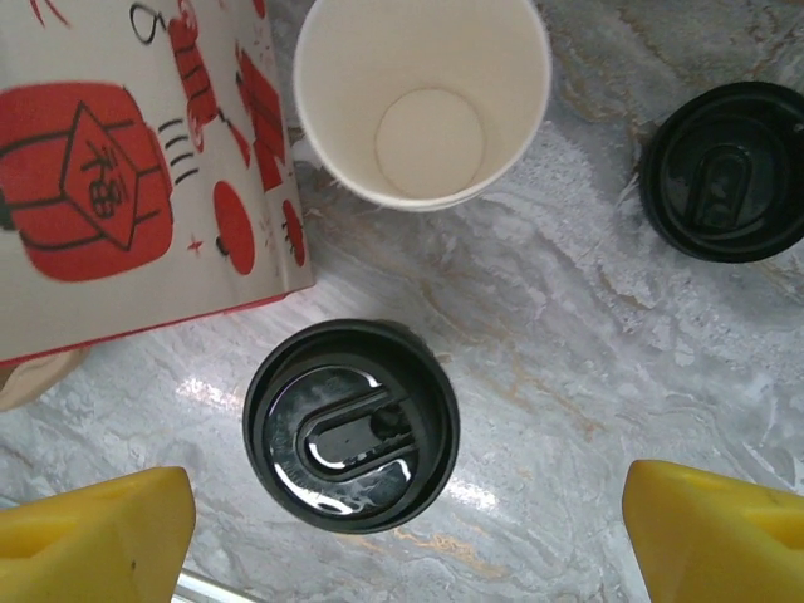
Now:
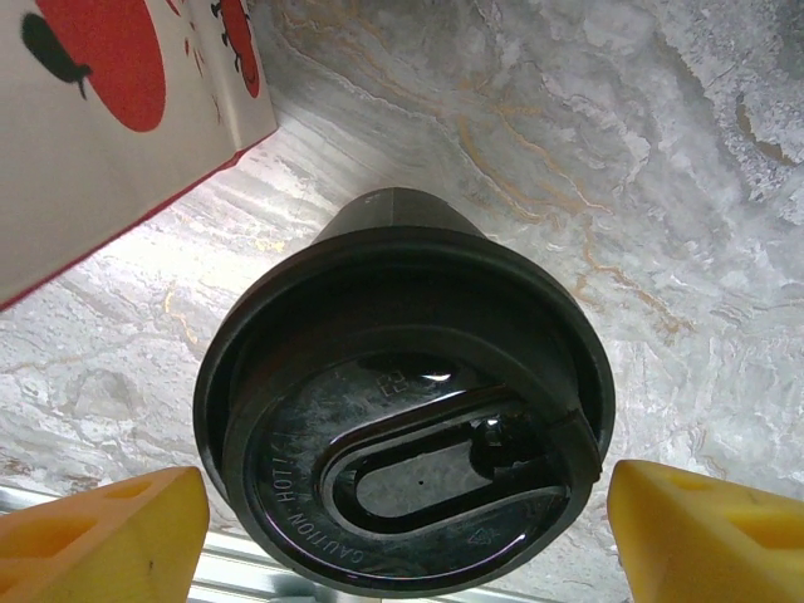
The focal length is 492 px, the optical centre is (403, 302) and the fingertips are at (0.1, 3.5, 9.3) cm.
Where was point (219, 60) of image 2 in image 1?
[282, 248]
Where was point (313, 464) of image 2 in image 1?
[296, 427]
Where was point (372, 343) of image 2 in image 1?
[325, 361]
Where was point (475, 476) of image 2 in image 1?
[373, 437]
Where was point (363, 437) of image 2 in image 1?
[320, 412]
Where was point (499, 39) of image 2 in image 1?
[444, 236]
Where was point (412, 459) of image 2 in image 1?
[343, 425]
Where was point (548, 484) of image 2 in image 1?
[408, 444]
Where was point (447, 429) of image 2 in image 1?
[359, 408]
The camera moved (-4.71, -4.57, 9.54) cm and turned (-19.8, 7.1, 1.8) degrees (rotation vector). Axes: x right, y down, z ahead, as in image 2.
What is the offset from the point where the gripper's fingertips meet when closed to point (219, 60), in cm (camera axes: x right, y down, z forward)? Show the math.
Same point in image 1: (282, 248)
Lens distortion: small, but the point shifts too little to triangulate reliably
Estimated depth ~ 12.6 cm
Right of the camera = (x - centre x) * depth / focal length = (219 - 403) * 12.6 / 492 = -4.7 cm
Down from the camera = (y - centre y) * depth / focal length = (60 - 302) * 12.6 / 492 = -6.2 cm
Offset = (right, down, depth) - fingertips = (-4.7, -6.2, 12.6) - (0.1, 3.5, 9.3) = (-4.8, -9.7, 3.3) cm
Between the fingers? no
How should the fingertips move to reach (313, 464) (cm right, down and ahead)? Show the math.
Same point in image 1: (296, 427)
Lens distortion: small
With the camera's turn undone = (296, 427) rotated by (19.8, -7.1, -1.8) degrees = (235, 260)
Parallax in y = 260 - 464 = -204 px
Pixels from centre = 260 - 302 = -42 px
Depth = (focal length * move down - pixels from centre * move ahead) / parallax = (492 * (-4.57) - (-42) * 9.54) / (-204) = (-2248.44 - (-400.68)) / (-204) = -1847.76 / (-204) = 9.1 cm
Right of the camera = (x - centre x) * depth / focal length = (313 - 403) * 9.1 / 492 = -1.7 cm
Down from the camera = (y - centre y) * depth / focal length = (464 - 302) * 9.1 / 492 = 3.0 cm
Offset = (right, down, depth) - fingertips = (-1.7, 3.0, 9.1) - (0.1, 3.5, 9.3) = (-1.8, -0.5, -0.2) cm
Between the fingers? yes
